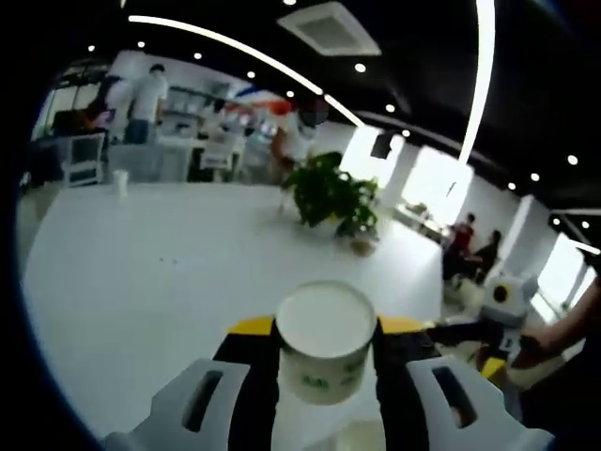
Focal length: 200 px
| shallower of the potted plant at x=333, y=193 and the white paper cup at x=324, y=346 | The white paper cup |
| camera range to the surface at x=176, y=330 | 23.3cm |
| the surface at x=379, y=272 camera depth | 71.8cm |
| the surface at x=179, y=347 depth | 21.1cm |
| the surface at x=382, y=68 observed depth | 233.5cm |
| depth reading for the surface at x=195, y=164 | 218.8cm |
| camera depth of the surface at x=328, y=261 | 65.6cm |
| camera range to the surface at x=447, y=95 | 222.0cm |
